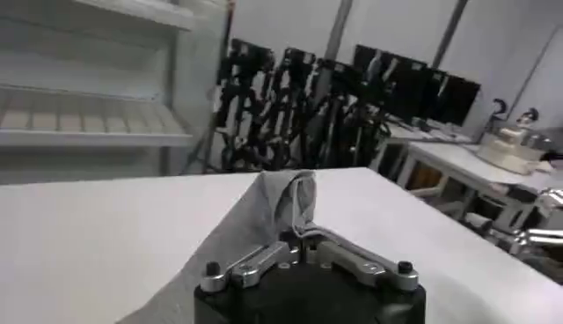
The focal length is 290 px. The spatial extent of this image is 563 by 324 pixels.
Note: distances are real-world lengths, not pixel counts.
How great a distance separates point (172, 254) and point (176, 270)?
0.099 ft

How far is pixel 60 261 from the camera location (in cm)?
34.7

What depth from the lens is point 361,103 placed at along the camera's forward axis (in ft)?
4.660

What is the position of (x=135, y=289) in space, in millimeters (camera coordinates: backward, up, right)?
(-339, -145, -172)

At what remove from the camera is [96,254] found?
1.208ft

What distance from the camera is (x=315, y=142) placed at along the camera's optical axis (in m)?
1.616

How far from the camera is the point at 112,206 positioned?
459 mm

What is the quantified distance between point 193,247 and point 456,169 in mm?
1313

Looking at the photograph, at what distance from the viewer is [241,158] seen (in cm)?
124.5

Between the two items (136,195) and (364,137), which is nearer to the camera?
(136,195)

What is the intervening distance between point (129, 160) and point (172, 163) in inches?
7.13

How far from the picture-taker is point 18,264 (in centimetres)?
32.9

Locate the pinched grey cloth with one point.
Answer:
(287, 198)

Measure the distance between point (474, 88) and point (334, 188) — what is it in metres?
2.037

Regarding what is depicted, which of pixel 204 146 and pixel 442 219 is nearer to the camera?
pixel 442 219

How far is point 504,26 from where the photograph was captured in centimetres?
283.3

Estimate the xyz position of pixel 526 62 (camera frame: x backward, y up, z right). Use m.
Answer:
(-3.341, 1.202, 2.832)

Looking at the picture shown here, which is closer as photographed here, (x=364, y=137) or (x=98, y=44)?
(x=98, y=44)
